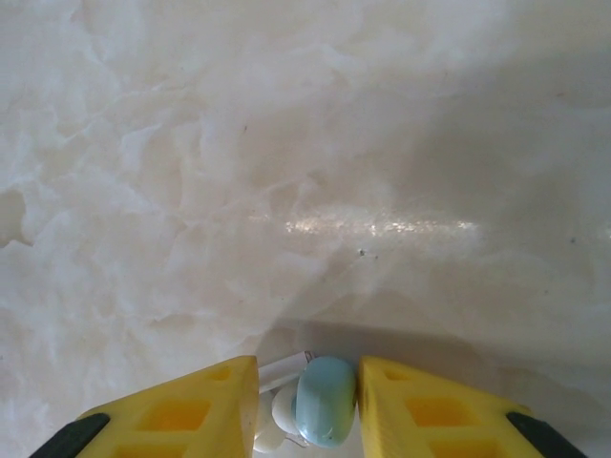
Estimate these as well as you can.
claw tip to the pale blue-green earbud seen at column 325, row 414 distance (cm): 1.0
